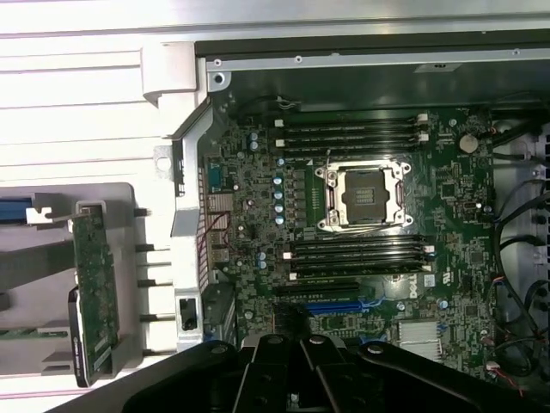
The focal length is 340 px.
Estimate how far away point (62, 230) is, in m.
0.369
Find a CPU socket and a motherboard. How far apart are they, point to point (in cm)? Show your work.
CPU socket: pixel (365, 200), depth ~ 35.6 cm
Motherboard: pixel (350, 218), depth ~ 35.6 cm
Gap across the image ~ 2.6 cm
Depth gap = 35.6 - 35.6 = 0.0 cm
Straight-line distance = sqrt(gap across the image**2 + depth gap**2) = sqrt(2.6**2 + 0.0**2) = 2.6 cm
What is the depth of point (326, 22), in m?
0.368
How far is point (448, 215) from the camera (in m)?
0.361
